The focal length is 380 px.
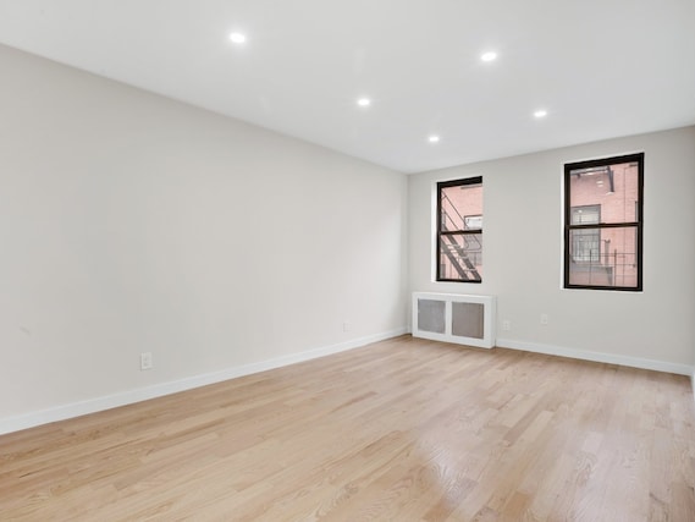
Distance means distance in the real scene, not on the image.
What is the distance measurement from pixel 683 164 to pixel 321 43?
3859mm

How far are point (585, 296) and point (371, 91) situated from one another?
3.40 meters

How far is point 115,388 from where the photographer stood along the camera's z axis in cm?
289

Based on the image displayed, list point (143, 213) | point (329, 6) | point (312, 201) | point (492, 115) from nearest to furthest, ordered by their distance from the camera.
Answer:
1. point (329, 6)
2. point (143, 213)
3. point (492, 115)
4. point (312, 201)

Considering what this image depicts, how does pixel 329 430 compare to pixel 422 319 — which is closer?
pixel 329 430

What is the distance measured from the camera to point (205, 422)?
265 centimetres

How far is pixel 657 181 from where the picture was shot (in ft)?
13.2

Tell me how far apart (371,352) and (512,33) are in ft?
11.7

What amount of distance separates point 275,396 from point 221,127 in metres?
2.49

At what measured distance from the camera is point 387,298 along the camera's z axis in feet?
18.5

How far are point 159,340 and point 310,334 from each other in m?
1.73

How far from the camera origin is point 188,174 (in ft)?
10.9

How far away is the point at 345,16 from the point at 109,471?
9.20 feet

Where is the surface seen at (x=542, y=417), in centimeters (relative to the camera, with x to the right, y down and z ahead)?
(142, 114, 280)

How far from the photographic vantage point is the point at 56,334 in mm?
2618

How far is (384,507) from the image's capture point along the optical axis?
1.75m

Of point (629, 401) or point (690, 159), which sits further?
point (690, 159)

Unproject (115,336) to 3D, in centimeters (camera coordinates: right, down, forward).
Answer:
(-177, 58, 288)

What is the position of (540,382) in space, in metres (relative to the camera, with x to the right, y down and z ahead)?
(1.82, 1.14, 3.62)

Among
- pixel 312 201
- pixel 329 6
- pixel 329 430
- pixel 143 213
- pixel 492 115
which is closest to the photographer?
pixel 329 6

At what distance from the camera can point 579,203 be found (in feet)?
15.2

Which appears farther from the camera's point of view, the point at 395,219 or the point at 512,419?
the point at 395,219

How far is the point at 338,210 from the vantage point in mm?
4807
